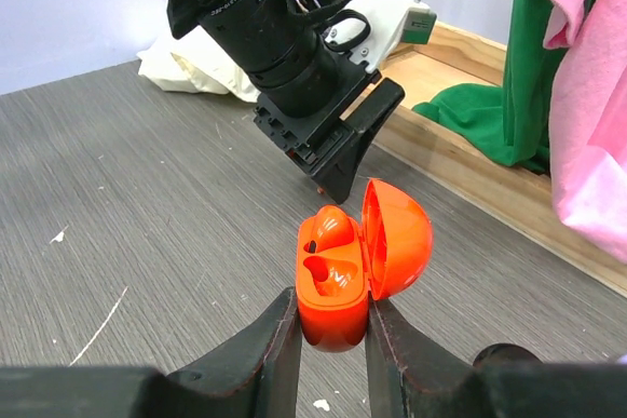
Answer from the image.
To fit around the orange charging case at [349, 259], the fingers should spread 4.5 centimeters.
In this image, the depth of the orange charging case at [349, 259] is roughly 12.7 centimeters.
